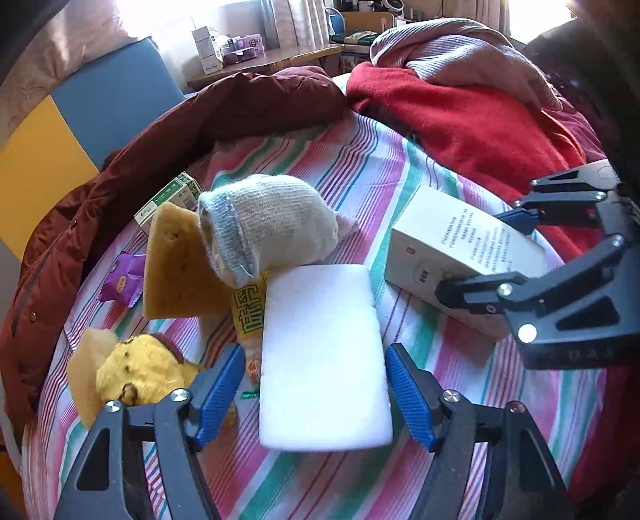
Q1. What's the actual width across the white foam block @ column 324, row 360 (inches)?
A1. 2.2 in

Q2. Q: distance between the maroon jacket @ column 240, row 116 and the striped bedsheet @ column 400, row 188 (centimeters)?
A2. 21.3 cm

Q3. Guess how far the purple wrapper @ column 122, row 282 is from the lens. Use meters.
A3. 0.159 m

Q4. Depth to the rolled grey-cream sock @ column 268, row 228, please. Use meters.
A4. 0.117 m

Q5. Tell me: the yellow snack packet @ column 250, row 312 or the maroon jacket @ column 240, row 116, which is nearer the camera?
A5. the yellow snack packet

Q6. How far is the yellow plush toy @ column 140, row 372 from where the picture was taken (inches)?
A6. 3.4 in

